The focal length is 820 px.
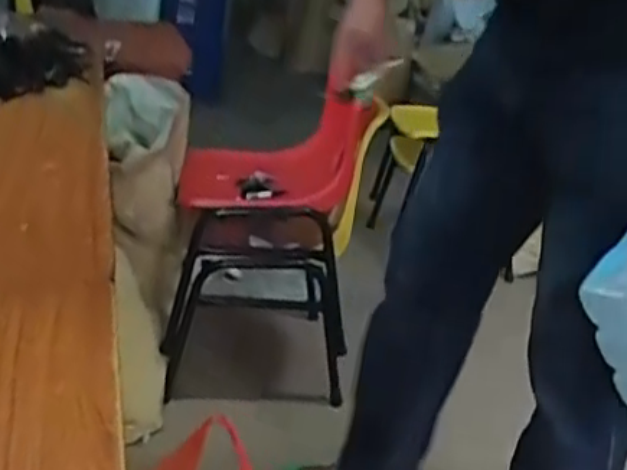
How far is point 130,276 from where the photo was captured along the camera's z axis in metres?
1.481

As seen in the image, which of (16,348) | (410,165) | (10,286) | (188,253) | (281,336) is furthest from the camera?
(410,165)

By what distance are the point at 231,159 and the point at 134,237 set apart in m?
0.363

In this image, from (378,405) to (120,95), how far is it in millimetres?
755

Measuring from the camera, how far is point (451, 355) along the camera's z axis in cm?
133.5

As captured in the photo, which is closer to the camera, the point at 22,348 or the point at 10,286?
the point at 22,348

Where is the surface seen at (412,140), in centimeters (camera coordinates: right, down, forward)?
(26.8, -25.4, 220.7)

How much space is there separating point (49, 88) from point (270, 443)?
2.393 feet

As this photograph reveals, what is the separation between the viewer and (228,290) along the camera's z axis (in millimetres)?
2055

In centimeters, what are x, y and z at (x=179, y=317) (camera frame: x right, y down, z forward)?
(-26.9, 16.6, 163.7)

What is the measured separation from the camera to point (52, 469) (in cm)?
48.3

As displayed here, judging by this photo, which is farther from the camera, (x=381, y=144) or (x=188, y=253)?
(x=381, y=144)

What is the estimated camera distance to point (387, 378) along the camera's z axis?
4.416 ft

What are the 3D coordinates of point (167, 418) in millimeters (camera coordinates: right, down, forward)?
(-271, 342, 1516)

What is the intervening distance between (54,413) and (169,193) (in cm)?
99.0

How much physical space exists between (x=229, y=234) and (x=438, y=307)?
1.588 ft

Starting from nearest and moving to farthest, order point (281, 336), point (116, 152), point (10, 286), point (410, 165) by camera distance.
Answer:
point (10, 286)
point (116, 152)
point (281, 336)
point (410, 165)

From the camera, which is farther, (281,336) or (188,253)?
(281,336)

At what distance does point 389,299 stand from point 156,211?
0.516 metres

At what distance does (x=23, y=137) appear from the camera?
1067 mm

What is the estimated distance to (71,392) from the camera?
0.555 m

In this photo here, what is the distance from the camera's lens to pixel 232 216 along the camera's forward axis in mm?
1521

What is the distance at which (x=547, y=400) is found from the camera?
3.050 ft
